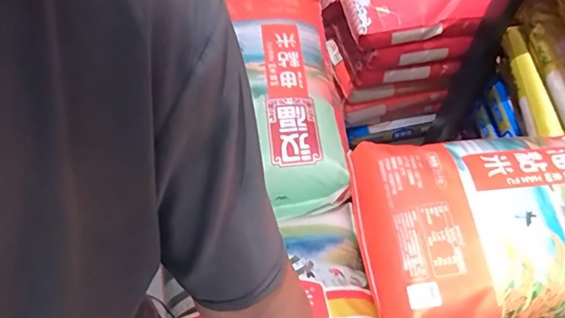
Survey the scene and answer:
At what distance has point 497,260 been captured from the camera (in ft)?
2.399

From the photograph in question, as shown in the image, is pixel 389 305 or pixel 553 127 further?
pixel 553 127

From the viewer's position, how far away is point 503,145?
33.35 inches

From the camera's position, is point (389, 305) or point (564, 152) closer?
point (389, 305)

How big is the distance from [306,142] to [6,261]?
28.57 inches

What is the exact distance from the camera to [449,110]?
1655 millimetres

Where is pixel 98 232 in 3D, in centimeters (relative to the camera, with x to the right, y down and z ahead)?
(-9.5, 3.9, 24.8)

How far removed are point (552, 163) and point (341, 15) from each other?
871mm

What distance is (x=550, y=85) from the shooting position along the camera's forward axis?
1.138m

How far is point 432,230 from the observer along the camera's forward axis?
769mm

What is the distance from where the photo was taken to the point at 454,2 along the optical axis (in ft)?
4.291

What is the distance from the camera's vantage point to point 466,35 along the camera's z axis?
1330 millimetres

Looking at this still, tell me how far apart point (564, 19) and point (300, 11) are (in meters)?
0.602

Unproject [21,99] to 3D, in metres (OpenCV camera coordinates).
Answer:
(-0.108, -0.024, 0.201)

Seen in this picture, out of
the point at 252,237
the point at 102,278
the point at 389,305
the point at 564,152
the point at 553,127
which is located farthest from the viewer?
the point at 553,127

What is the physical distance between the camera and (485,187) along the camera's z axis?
2.662ft

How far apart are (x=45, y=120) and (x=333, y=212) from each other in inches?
27.95

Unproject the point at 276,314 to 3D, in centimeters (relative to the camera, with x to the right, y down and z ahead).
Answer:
(-0.5, 13.6, 40.9)

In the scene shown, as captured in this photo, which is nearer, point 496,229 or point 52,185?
point 52,185

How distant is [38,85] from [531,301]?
73.9 cm

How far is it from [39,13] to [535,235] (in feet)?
2.531

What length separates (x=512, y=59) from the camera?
123.6 cm

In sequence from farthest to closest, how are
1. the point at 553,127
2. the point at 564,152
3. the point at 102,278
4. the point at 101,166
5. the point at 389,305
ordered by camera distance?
the point at 553,127 > the point at 564,152 > the point at 389,305 > the point at 102,278 > the point at 101,166
